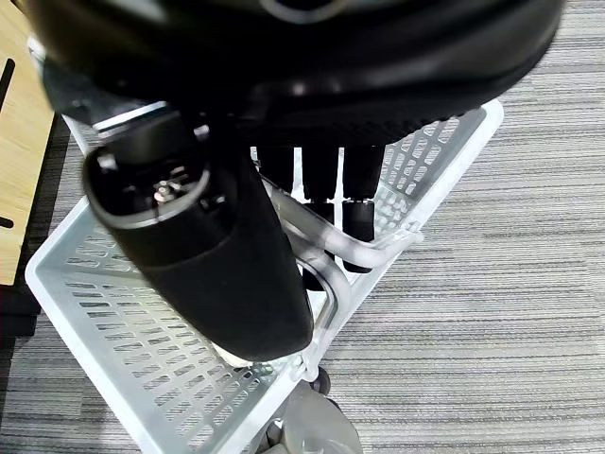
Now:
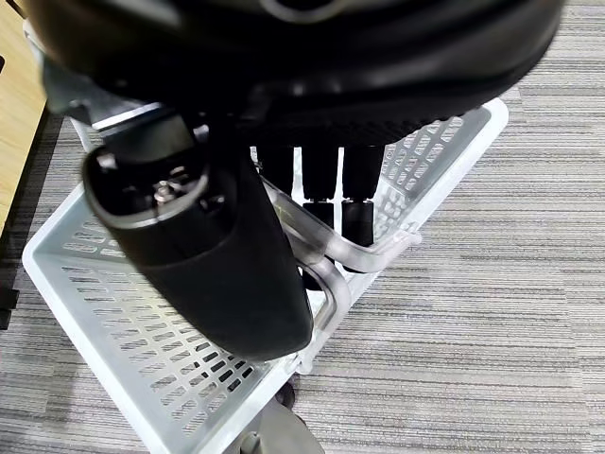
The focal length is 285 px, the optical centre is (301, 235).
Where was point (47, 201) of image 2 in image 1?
[64, 205]
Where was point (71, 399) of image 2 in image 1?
[107, 400]
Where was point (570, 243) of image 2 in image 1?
[588, 216]
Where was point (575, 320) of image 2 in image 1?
[597, 289]
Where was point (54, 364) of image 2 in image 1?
hidden
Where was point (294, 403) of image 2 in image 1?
[329, 387]
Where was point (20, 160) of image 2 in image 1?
[36, 164]
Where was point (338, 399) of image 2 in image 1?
[374, 381]
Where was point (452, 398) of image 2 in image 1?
[485, 372]
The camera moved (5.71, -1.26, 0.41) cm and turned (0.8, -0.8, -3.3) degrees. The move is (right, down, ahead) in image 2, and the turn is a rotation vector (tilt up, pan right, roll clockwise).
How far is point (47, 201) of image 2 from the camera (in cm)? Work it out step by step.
In image 1: (64, 205)
Lens distortion: small
Corrected for the turn = (64, 205) rotated by (-0.8, 0.8, 3.3) degrees = (73, 196)
Parallax in x = 73 - 47 = 26 px
Pixels from centre = 73 - 301 = -228 px
Depth = (focal length * move right - pixels from centre * move ahead) / parallax = (285 * 5.71 - (-228) * 0.41) / 26 = (1627.35 - (-93.48)) / 26 = 1720.83 / 26 = 66.2 cm
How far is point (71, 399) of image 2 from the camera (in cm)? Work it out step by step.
In image 1: (107, 400)
Lens distortion: small
Corrected for the turn = (107, 400) rotated by (-0.8, 0.8, 3.3) degrees = (102, 392)
Parallax in x = 102 - 71 = 31 px
Pixels from centre = 102 - 301 = -199 px
Depth = (focal length * move right - pixels from centre * move ahead) / parallax = (285 * 5.71 - (-199) * 0.41) / 31 = (1627.35 - (-81.59)) / 31 = 1708.94 / 31 = 55.1 cm
